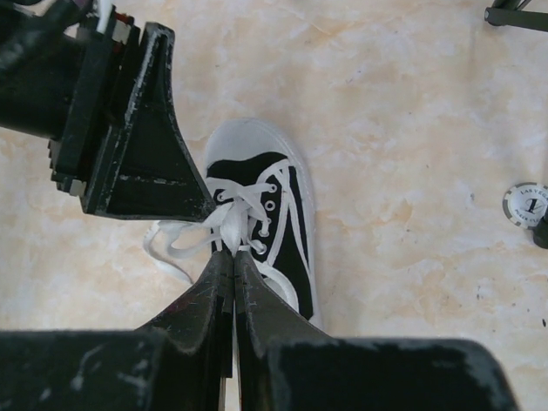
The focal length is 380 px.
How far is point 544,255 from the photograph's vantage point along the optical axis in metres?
0.313

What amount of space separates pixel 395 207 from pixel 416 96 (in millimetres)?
111

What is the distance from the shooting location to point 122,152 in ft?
0.598

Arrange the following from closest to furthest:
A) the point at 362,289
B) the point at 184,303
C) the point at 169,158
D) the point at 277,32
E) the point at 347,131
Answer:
the point at 184,303, the point at 169,158, the point at 362,289, the point at 347,131, the point at 277,32

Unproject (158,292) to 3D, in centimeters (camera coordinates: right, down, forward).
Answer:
(-11.3, 8.5, 36.1)

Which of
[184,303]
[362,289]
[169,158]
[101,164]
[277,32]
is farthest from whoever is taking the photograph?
[277,32]

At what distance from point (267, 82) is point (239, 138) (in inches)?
3.61

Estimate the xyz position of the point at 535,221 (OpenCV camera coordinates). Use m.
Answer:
(0.209, 0.013, 0.318)

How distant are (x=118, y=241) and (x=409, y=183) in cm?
29.1

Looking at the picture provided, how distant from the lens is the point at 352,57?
0.388 m

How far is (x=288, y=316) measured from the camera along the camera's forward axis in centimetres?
8.5

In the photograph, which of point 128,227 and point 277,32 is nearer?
point 128,227

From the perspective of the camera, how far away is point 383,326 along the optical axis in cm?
32.0

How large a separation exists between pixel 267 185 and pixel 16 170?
1.078 feet

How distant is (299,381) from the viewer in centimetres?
3.1

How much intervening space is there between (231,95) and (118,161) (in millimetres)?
242

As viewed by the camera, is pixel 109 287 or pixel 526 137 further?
pixel 109 287

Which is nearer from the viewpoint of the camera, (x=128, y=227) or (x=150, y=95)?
(x=150, y=95)

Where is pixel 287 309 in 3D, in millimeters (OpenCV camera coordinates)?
(3, 25, 89)

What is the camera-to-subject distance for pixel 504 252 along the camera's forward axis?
1.045 ft

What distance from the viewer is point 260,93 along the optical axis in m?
0.396

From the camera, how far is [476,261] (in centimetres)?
32.0

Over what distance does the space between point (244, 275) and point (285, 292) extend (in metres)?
0.160
